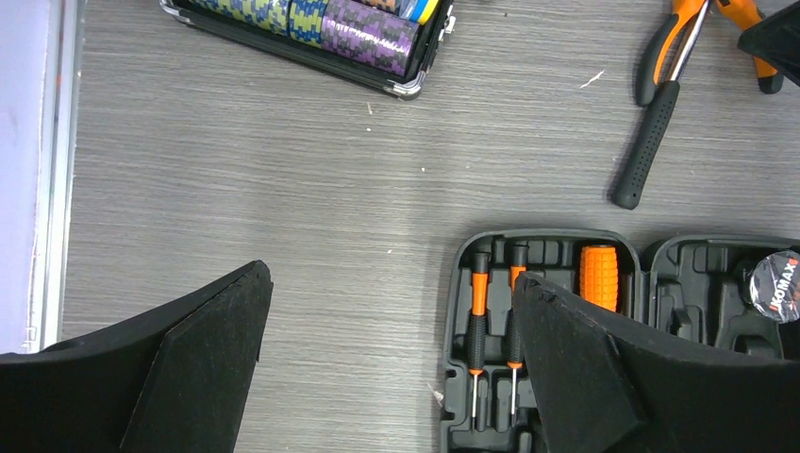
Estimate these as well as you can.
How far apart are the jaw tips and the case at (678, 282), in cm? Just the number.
28.8
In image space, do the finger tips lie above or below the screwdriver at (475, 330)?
Above
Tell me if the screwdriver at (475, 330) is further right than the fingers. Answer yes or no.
Yes
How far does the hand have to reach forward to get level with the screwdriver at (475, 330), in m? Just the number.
0.058
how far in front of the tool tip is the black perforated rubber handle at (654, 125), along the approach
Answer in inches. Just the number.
7.4
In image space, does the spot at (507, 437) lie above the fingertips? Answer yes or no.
No
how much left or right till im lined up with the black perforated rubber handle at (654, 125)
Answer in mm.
right: 207
